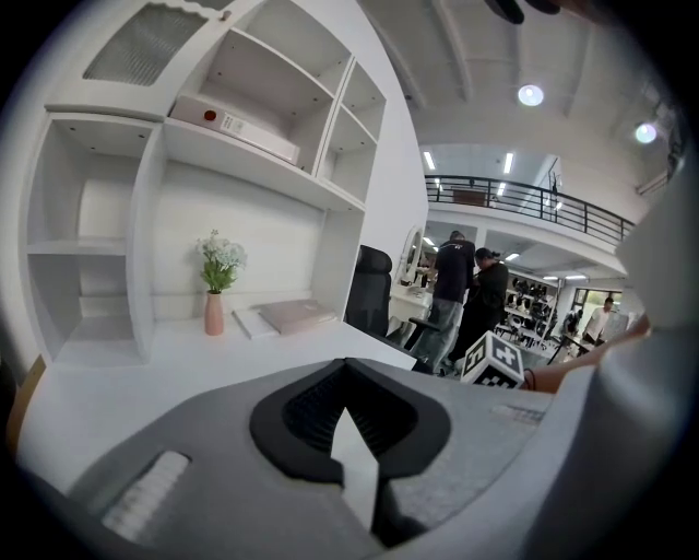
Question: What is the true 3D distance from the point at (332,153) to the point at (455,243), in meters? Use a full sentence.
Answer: Measured point to point, the point at (332,153) and the point at (455,243) are 1.446 m apart.

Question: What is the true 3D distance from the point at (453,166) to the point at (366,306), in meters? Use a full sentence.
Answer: Measured point to point, the point at (453,166) and the point at (366,306) are 5.569 m apart.

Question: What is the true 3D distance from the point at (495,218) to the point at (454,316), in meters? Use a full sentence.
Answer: Measured point to point, the point at (495,218) and the point at (454,316) are 3.187 m apart.

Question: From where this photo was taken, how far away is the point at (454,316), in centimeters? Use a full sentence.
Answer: From the lens, the point at (454,316) is about 142.5 cm away.

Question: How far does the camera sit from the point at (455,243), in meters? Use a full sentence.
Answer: The estimated depth of the point at (455,243) from the camera is 1.502 m.

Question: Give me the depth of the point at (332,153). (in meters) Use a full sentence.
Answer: The point at (332,153) sits 0.725 m from the camera.

